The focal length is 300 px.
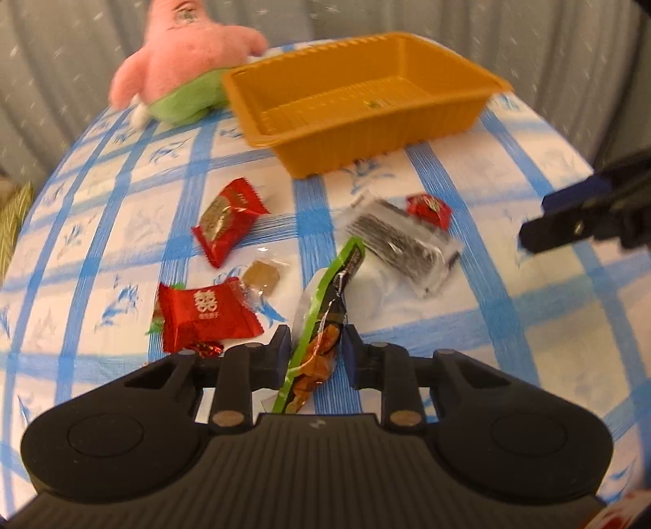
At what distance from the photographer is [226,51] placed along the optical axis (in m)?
0.316

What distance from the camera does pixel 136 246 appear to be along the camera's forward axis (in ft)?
0.848

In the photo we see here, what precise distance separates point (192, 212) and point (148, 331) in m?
0.123

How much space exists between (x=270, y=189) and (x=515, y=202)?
22.8 centimetres

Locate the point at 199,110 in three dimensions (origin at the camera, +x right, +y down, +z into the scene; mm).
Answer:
(-167, -207, 370)

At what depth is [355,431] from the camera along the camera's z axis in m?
0.056

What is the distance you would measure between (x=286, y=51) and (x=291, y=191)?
465mm

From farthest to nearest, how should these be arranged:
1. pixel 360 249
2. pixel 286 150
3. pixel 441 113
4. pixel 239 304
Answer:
pixel 441 113 > pixel 286 150 > pixel 239 304 > pixel 360 249

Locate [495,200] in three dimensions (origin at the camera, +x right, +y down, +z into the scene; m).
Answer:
(0.160, -0.051, 0.235)

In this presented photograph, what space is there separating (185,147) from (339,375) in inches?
12.69

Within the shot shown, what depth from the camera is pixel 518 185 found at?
0.796ft

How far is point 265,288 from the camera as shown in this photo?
0.213 metres

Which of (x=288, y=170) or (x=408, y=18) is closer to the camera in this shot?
(x=288, y=170)

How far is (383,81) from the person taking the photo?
375mm

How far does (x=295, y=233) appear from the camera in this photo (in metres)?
0.242

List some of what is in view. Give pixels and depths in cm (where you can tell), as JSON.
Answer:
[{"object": "green-edged snack packet", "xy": [325, 322], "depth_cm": 14.9}, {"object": "small clear-wrapped brown candy", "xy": [262, 277]}, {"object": "orange tray", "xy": [366, 134], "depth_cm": 24.5}]

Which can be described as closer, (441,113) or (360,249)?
(360,249)

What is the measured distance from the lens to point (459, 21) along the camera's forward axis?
57.4 centimetres
